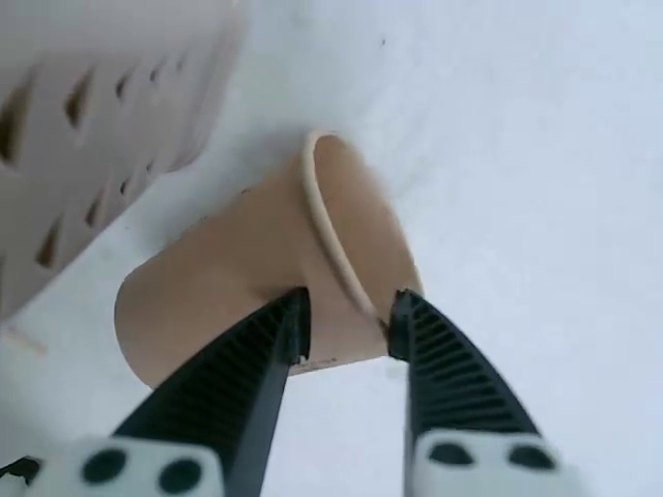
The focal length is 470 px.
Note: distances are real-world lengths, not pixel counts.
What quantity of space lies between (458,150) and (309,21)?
67 mm

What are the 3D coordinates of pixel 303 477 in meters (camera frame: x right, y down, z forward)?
(-0.012, 0.124, 0.247)

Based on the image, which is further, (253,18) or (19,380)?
(19,380)

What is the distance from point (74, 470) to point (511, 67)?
0.159 m

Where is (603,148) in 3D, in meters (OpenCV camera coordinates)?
(0.098, -0.033, 0.166)

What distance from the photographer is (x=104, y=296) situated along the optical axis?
0.200 meters

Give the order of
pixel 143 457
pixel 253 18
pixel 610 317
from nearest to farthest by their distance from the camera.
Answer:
pixel 143 457, pixel 253 18, pixel 610 317

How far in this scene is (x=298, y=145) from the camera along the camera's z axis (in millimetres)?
170

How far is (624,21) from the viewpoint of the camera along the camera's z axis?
14.8 centimetres

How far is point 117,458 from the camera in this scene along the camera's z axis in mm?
74

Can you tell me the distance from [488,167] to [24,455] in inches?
10.62

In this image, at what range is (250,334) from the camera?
11.1 cm

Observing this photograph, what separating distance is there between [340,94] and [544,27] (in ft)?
0.222

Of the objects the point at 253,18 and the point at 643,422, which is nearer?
the point at 253,18

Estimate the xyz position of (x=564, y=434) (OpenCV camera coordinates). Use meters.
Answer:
(0.115, 0.093, 0.228)

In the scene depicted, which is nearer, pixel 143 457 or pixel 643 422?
pixel 143 457

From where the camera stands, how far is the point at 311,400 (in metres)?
0.222

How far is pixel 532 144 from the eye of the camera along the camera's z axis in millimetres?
166

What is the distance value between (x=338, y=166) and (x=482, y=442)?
111 millimetres

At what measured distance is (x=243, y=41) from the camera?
0.510 feet

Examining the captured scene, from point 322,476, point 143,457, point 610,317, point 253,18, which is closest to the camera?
point 143,457

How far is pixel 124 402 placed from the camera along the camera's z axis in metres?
0.228
